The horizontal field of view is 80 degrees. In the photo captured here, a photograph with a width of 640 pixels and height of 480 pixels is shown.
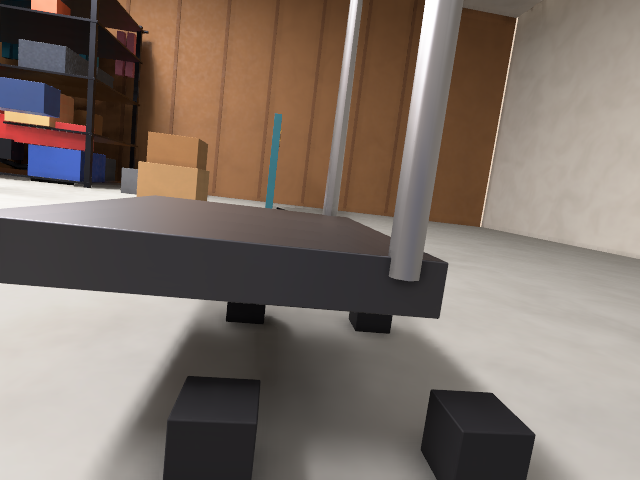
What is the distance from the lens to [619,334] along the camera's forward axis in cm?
106.7

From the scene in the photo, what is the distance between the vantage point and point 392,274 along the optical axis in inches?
14.72

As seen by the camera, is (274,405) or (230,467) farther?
(274,405)

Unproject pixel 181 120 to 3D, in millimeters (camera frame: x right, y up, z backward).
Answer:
(-2156, 1861, -5920)

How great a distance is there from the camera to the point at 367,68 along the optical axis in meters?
6.134

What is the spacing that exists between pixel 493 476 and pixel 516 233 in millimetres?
6170

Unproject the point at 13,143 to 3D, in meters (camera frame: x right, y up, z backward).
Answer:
(-3.396, 1.069, -4.213)

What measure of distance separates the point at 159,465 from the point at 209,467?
77 millimetres

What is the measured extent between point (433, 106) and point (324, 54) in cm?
633.9

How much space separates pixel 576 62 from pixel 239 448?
248.56 inches

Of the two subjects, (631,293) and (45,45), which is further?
(45,45)

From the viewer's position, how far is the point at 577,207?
4731 millimetres

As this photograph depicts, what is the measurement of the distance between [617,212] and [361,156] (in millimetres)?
3526

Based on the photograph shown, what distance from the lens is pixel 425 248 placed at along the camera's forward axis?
253.9cm

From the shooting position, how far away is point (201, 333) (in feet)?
2.381

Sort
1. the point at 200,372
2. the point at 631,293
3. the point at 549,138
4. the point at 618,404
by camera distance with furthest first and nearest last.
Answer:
1. the point at 549,138
2. the point at 631,293
3. the point at 618,404
4. the point at 200,372

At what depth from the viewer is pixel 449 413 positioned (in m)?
0.404

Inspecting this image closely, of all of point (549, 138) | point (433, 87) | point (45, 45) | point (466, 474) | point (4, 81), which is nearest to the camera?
point (433, 87)

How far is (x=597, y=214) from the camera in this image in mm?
4429

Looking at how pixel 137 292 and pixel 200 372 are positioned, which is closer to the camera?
pixel 137 292

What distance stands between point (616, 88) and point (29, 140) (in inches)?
262.83

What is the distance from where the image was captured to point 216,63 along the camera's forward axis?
5.862m

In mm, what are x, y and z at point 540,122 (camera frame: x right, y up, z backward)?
(3231, 1722, -5571)
